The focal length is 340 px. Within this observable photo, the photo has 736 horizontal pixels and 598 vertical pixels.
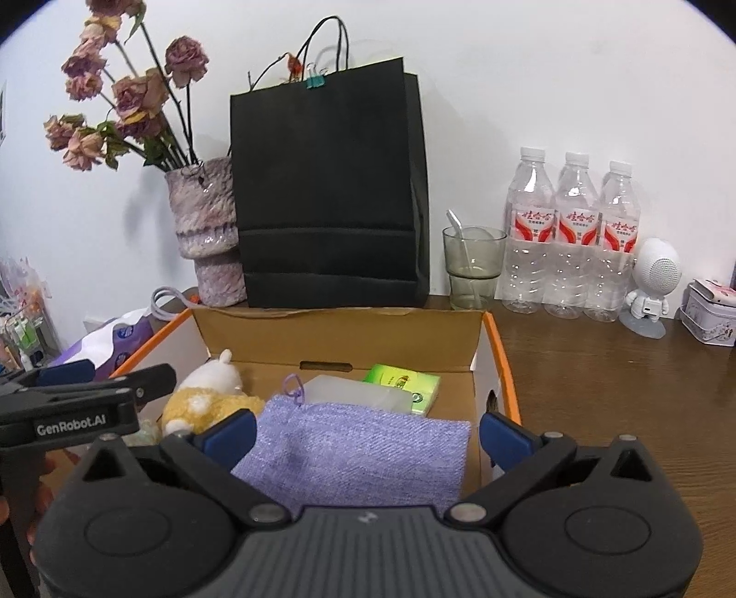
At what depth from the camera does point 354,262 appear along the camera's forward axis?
423 mm

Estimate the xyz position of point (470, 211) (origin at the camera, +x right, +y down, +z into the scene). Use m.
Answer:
(0.145, -0.172, 0.457)

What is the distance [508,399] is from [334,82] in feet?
1.260

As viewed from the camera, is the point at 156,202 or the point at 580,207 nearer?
the point at 580,207

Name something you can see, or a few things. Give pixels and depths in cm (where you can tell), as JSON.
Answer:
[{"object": "lilac fabric pouch", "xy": [359, 451], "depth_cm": 20.5}, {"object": "glass", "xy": [474, 267]}, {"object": "green packet", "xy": [405, 384]}, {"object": "cardboard box", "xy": [499, 364], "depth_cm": 23.8}, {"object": "black paper bag", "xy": [329, 193], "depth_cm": 39.1}, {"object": "translucent white case", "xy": [359, 391], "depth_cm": 26.2}]

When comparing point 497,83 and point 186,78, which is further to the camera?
point 497,83

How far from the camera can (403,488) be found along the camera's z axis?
0.184 meters

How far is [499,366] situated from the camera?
239 millimetres

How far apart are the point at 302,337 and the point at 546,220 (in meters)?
0.329

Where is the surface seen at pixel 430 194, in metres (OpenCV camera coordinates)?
(0.087, -0.197, 0.461)

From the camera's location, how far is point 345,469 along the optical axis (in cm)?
19.9

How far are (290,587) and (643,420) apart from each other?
1.166ft

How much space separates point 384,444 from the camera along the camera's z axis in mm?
206

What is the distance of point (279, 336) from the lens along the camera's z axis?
36.0 cm

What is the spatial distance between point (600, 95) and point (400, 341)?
1.432 feet

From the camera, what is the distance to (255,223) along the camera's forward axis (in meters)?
0.438

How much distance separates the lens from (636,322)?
387 mm

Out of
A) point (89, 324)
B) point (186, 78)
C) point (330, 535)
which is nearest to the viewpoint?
point (330, 535)
